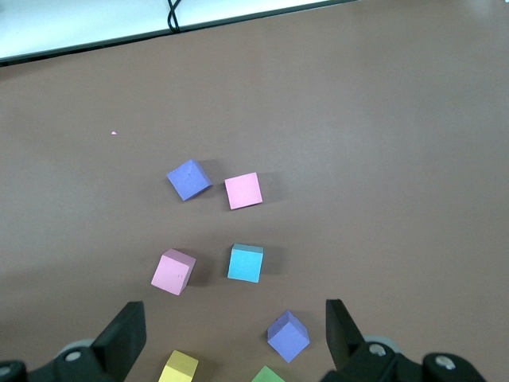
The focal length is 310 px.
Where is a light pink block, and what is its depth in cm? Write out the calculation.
Position in the image: (176, 266)
Edge pixels: (166, 290), (181, 252)
Size in the image = sqrt((181 - 166)^2 + (290 - 252)^2) = 41 px
Actual size ≈ 7.9 cm
Distance from the camera = focal length * actual size / size in the image = 310 * 7.9 / 41 = 59.7 cm
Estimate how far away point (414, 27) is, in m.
0.63
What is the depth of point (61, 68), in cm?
66.0
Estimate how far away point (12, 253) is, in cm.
66.8
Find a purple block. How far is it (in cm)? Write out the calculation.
Position in the image: (289, 337)
Edge pixels: (275, 322), (302, 350)
Size in the image = sqrt((302 - 275)^2 + (350 - 322)^2) = 39 px
Actual size ≈ 7.4 cm
Distance from the camera = focal length * actual size / size in the image = 310 * 7.4 / 39 = 58.8 cm
